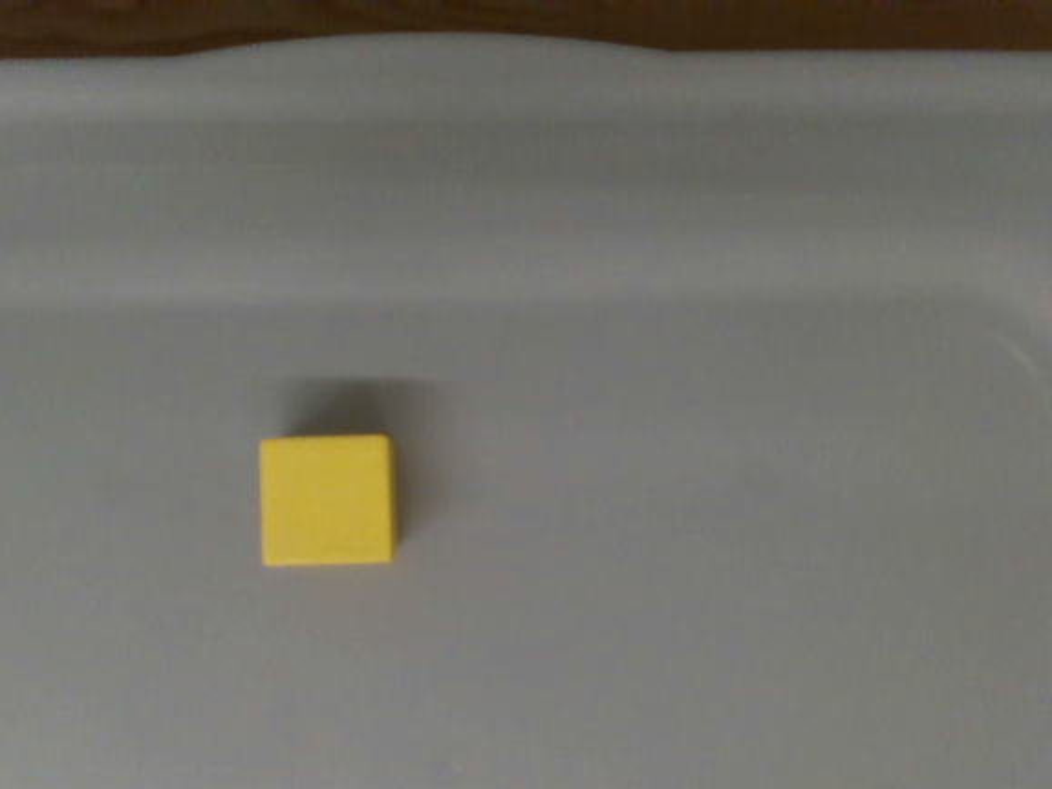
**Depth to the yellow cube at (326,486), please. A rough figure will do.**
approximately 38 centimetres

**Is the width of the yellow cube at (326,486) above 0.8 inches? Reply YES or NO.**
YES

